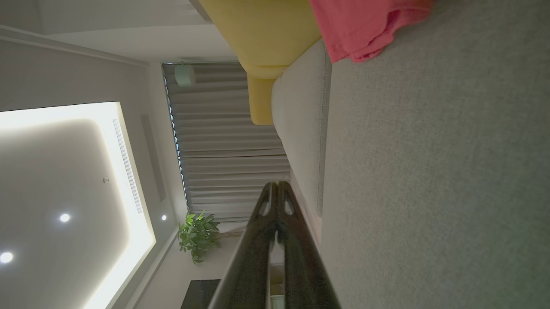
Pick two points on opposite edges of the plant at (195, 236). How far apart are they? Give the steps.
Physical span ≈ 69.4 cm
Edges: (180, 250), (214, 221)
Span in the image = √((214 − 180)² + (250 − 221)²) = 45 px
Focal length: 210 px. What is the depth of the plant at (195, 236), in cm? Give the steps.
Depth = focal length × physical span ÷ span in the image = 210 × 69.4 ÷ 45 = 323.9 cm
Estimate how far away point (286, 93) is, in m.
1.096
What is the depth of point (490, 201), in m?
0.105
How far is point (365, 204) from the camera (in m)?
0.227
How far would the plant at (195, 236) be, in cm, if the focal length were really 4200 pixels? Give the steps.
Depth = focal length × physical span ÷ span in the image = 4200 × 69.4 ÷ 45 = 6477.3 cm
